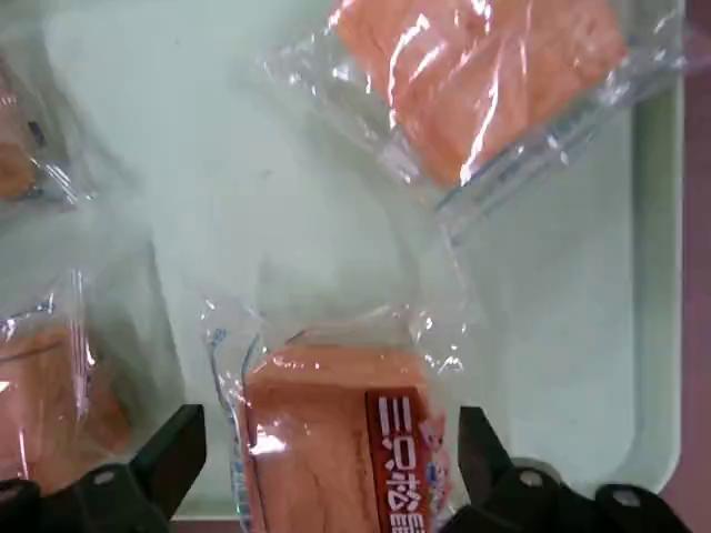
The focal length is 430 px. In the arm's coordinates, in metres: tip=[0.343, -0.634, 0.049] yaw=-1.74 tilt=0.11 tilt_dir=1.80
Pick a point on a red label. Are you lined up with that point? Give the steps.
Red label: pixel (401, 454)
Going straight down, the gripper lands at: (334, 412)
Error right in the picture ≈ 0.025 m
Error up in the picture ≈ -0.013 m
Picture right, in the arm's axes = (cos(yaw), sin(yaw)) = (cos(-1.74), sin(-1.74)) = (-0.168, -0.986)
Picture up, in the arm's axes = (-sin(yaw), cos(yaw)) = (0.986, -0.168)
Move = error right × picture right + error up × picture up = 0.025 × (-0.168, -0.986) + (-0.013) × (0.986, -0.168) = (-0.017, -0.022) m
New position = tip + move = (0.343, -0.634) + (-0.017, -0.022) = (0.326, -0.656) m
Distance to move = √((-0.017)² + (-0.022)²) = 0.028 m
Lined up (within 0.02 m)? 0.028 ≥ 0.02, so no
